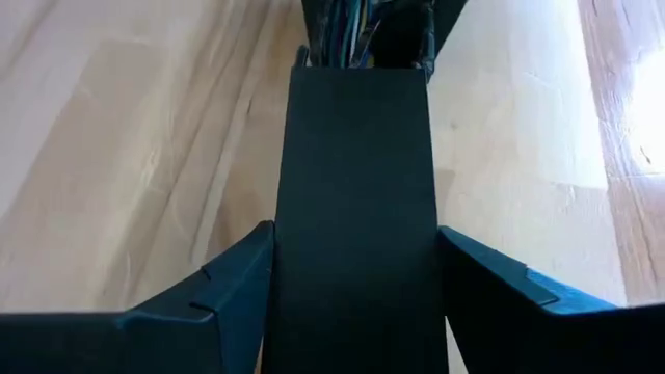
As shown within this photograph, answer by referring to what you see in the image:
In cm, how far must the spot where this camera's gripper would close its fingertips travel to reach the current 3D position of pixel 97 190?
14.1

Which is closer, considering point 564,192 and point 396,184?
point 396,184

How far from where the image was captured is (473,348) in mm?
80

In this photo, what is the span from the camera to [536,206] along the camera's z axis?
0.539ft

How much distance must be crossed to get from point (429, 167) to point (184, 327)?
7.6 cm

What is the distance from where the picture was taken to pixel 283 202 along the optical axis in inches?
3.80

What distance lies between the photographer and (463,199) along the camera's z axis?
16.5cm

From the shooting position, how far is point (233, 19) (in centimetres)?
20.4

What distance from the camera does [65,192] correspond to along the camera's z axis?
0.165 m

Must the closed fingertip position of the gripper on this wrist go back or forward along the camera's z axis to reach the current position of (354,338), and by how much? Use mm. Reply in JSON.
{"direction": "back", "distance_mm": 27}

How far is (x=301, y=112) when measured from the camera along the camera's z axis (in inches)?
4.22

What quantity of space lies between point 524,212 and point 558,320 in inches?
4.82

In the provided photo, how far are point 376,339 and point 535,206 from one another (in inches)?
4.90

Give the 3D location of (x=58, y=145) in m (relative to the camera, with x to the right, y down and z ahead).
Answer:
(-0.142, -0.022, 0.173)

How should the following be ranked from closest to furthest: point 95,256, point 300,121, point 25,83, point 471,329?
point 471,329 → point 300,121 → point 95,256 → point 25,83

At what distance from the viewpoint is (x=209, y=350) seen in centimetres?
5.6

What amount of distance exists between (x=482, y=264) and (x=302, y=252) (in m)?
0.044

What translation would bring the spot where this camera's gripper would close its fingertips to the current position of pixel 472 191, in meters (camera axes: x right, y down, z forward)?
(0.059, -0.017, 0.057)

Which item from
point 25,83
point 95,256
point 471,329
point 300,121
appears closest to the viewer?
point 471,329

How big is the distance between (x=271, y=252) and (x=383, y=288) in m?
0.031

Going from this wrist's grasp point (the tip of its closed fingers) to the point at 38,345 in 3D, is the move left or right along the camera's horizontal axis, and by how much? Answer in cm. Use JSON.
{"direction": "left", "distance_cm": 4.0}

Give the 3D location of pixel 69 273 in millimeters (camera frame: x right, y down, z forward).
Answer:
(-120, 39, 153)

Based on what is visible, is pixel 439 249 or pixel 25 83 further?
pixel 25 83

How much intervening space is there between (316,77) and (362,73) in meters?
0.015

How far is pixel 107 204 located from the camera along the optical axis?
0.165 metres

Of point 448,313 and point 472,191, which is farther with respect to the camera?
point 472,191

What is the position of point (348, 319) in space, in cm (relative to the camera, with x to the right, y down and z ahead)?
(0.4, 3.3, 8.4)
